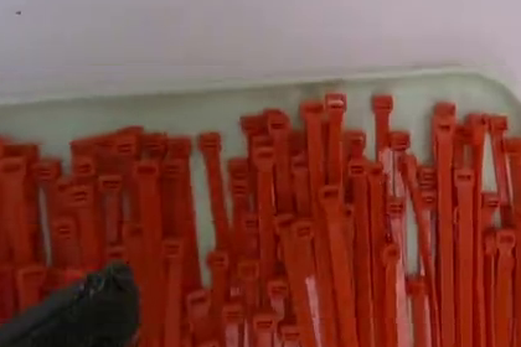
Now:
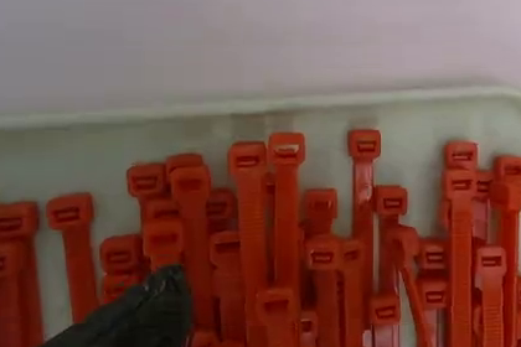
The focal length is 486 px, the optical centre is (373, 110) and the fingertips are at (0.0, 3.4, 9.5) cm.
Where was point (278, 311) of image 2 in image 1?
[332, 197]
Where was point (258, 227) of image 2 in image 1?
[319, 150]
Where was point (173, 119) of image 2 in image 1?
[264, 87]
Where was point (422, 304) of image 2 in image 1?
[420, 204]
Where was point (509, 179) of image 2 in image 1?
[477, 126]
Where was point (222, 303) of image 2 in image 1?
[298, 196]
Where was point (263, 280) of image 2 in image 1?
[322, 182]
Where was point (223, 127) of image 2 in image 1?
[295, 92]
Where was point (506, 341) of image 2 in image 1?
[474, 229]
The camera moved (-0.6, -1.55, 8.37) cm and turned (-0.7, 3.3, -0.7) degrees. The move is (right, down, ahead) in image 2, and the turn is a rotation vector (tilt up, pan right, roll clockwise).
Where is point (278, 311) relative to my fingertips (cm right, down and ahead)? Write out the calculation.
Match in image 1: (332, 197)
Lens distortion: small
With the camera's turn undone = (332, 197) rotated by (0.7, -3.3, 0.7) degrees = (303, 191)
Parallax in y = 191 − 311 = -120 px
Pixels from centre = 191 − 110 = 81 px
Depth = (focal length × move down − pixels from centre × move ahead) / parallax = (486 × (-1.55) − 81 × 8.37) / (-120) = (-753.3 − 677.97) / (-120) = -1431.27 / (-120) = 11.9 cm
Right of the camera = (x − centre x) × depth / focal length = (278 − 373) × 11.9 / 486 = -2.3 cm
Down from the camera = (y − centre y) × depth / focal length = (311 − 110) × 11.9 / 486 = 4.9 cm
Offset = (right, down, depth) − fingertips = (-2.3, 4.9, 11.9) − (0.0, 3.4, 9.5) = (-2.3, 1.5, 2.4) cm
Between the fingers? no
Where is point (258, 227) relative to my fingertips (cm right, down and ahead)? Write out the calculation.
Match in image 1: (319, 150)
Lens distortion: small
With the camera's turn undone = (319, 150) rotated by (0.7, -3.3, 0.7) degrees = (290, 143)
Parallax in y = 143 − 227 = -84 px
Pixels from centre = 143 − 110 = 33 px
Depth = (focal length × move down − pixels from centre × move ahead) / parallax = (486 × (-1.55) − 33 × 8.37) / (-84) = (-753.3 − 276.21) / (-84) = -1029.51 / (-84) = 12.3 cm
Right of the camera = (x − centre x) × depth / focal length = (258 − 373) × 12.3 / 486 = -2.9 cm
Down from the camera = (y − centre y) × depth / focal length = (227 − 110) × 12.3 / 486 = 3.0 cm
Offset = (right, down, depth) − fingertips = (-2.9, 3.0, 12.3) − (0.0, 3.4, 9.5) = (-2.9, -0.4, 2.8) cm
Between the fingers? no
